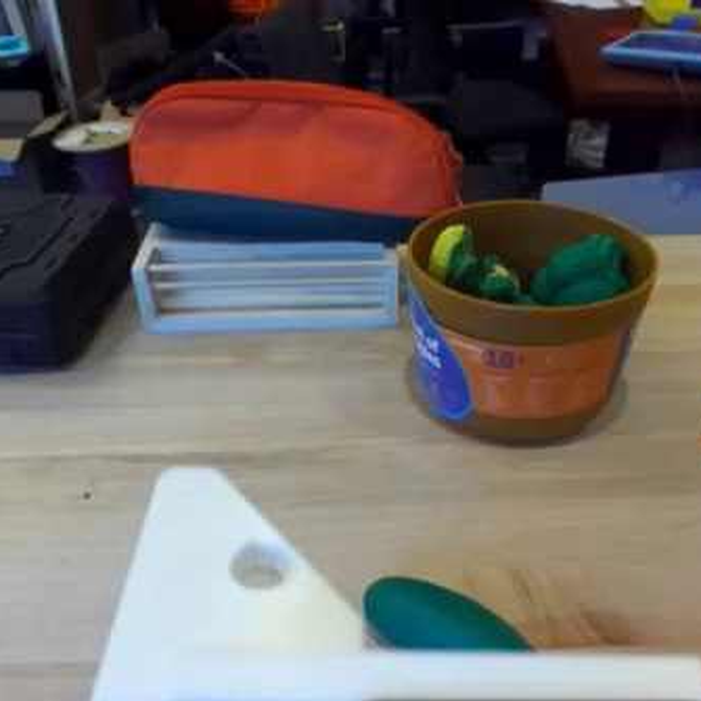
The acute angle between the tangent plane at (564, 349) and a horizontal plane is 85°.
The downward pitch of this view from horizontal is 33°.
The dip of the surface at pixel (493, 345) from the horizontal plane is 84°.
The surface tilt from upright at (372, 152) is 34°.
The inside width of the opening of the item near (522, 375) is 13.4 centimetres.
